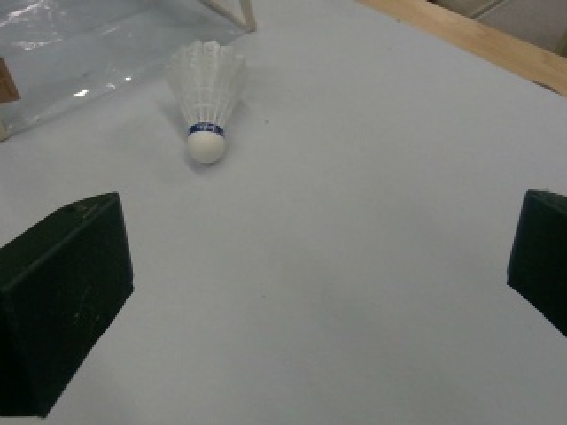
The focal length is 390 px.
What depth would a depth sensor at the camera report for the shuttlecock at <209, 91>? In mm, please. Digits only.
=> 270
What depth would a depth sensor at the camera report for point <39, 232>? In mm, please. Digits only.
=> 70
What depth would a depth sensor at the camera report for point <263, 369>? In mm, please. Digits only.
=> 198
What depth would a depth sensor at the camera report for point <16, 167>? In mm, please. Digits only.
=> 280
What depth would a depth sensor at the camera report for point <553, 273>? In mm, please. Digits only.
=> 77
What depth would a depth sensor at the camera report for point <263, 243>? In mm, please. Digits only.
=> 241
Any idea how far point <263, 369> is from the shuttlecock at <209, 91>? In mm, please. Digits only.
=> 185
